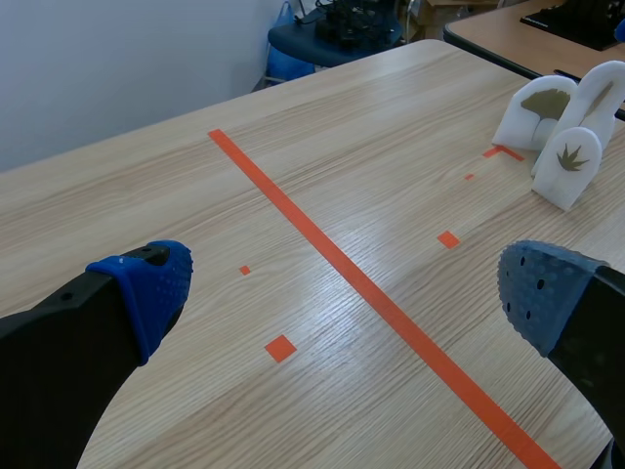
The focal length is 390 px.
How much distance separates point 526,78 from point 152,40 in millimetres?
1101

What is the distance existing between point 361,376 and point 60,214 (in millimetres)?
364

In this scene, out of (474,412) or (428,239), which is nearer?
(474,412)

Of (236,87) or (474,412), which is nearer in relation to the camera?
(474,412)

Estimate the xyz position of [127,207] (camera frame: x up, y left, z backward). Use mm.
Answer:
(38, 212, -430)

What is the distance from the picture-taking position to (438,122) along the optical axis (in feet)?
1.865

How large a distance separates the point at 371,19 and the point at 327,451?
1.544m

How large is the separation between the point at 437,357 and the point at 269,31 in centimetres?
154.9

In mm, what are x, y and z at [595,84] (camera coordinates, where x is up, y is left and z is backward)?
(164, -291, -396)

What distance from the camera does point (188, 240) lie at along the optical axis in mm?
401

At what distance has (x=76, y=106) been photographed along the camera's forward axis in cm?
110.2

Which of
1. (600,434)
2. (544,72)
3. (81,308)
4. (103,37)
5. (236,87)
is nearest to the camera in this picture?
(81,308)

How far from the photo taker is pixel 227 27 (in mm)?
1449

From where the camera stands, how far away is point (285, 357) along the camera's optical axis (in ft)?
1.054

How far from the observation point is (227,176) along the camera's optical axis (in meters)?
0.471

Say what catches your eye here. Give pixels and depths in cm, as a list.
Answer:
- fan-shaped leaf (544, 106): 48.4 cm
- pointed many-lobed leaf (570, 159): 42.4 cm

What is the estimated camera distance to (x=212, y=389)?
0.301 m

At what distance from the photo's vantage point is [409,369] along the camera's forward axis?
31.9 centimetres
